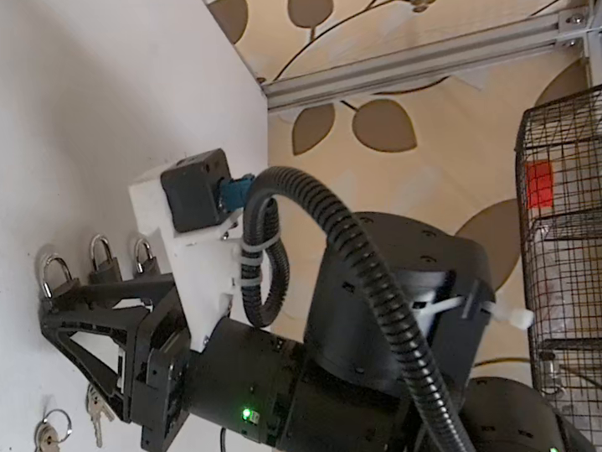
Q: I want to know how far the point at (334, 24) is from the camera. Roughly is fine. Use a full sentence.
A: The estimated depth of the point at (334, 24) from the camera is 82 cm.
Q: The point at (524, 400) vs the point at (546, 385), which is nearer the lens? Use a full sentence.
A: Between the point at (524, 400) and the point at (546, 385), the one more in the foreground is the point at (524, 400).
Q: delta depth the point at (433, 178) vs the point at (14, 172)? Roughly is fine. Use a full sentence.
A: The point at (433, 178) is more remote from the camera than the point at (14, 172) by 58 cm.
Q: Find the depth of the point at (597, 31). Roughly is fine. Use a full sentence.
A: The range from the camera to the point at (597, 31) is 86 cm.
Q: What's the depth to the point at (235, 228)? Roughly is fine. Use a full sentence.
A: The point at (235, 228) is at a depth of 29 cm.
